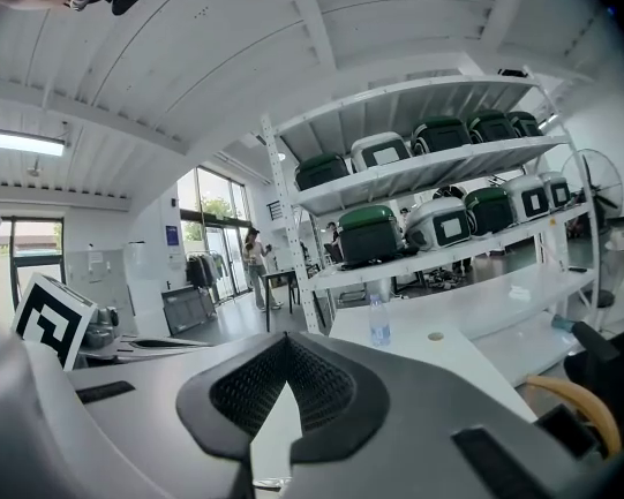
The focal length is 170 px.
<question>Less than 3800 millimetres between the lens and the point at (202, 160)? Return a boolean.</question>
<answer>True</answer>
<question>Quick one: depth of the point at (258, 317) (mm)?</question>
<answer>2691 millimetres</answer>
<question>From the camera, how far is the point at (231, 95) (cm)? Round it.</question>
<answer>127 centimetres</answer>
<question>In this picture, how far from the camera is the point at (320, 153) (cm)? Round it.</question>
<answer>120 centimetres</answer>
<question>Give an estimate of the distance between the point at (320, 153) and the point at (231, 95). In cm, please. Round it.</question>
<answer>118 centimetres</answer>
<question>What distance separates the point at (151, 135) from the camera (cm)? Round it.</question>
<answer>118 centimetres</answer>
